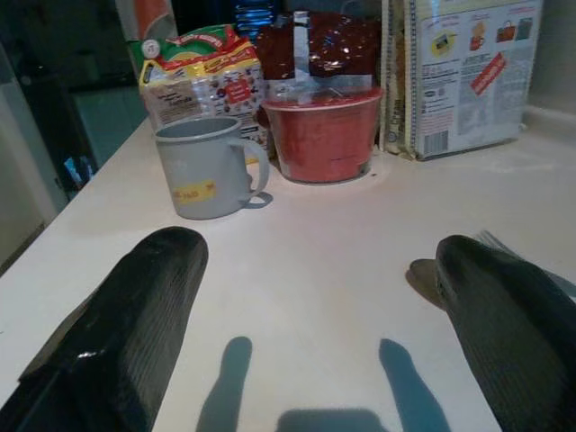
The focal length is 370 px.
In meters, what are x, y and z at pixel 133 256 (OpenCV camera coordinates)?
(-0.035, 0.009, 0.081)

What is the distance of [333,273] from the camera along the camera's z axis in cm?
24.8

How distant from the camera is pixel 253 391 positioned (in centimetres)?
17.1

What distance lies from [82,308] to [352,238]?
235 millimetres

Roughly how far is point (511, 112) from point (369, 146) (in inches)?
6.76

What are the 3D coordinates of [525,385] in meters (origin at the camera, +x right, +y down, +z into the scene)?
(0.042, 0.031, 0.066)

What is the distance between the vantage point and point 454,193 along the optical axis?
0.337 metres

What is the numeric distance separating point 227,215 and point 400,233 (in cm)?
15.9

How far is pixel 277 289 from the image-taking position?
0.239 metres

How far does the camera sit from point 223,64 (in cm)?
42.7

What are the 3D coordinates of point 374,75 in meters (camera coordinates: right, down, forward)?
(0.098, -0.165, 0.431)

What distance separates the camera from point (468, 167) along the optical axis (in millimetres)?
386

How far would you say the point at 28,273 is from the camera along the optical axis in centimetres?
29.0

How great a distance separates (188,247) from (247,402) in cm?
10.9

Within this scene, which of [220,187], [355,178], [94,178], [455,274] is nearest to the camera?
[455,274]

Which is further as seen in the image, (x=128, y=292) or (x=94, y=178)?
(x=94, y=178)

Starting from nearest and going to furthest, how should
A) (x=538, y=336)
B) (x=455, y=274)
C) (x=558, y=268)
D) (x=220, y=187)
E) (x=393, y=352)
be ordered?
1. (x=538, y=336)
2. (x=455, y=274)
3. (x=393, y=352)
4. (x=558, y=268)
5. (x=220, y=187)

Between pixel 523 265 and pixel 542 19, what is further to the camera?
pixel 542 19

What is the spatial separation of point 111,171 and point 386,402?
47.7cm

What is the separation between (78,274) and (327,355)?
206mm

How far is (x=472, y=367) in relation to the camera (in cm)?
8.4

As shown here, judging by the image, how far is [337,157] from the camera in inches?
14.59

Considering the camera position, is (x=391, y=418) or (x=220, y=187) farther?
(x=220, y=187)
